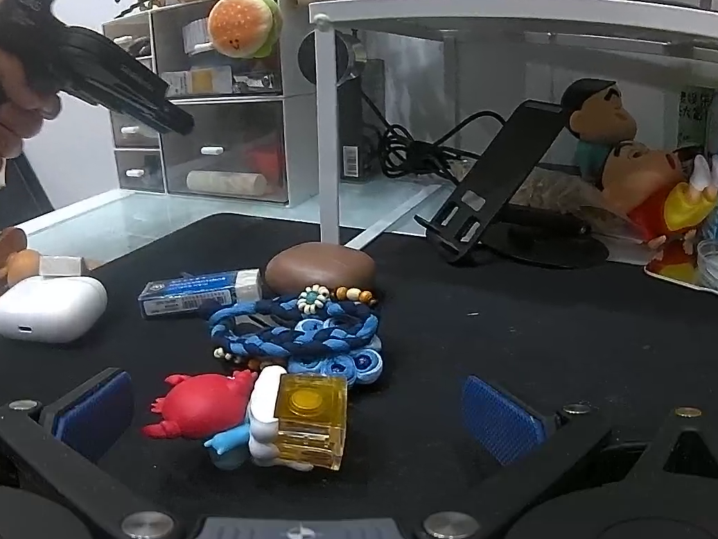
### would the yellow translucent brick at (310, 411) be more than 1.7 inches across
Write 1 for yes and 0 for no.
0

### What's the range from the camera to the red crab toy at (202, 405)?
5.7 inches from the camera.

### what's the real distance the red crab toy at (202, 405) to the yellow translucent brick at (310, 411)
About 1.2 inches.

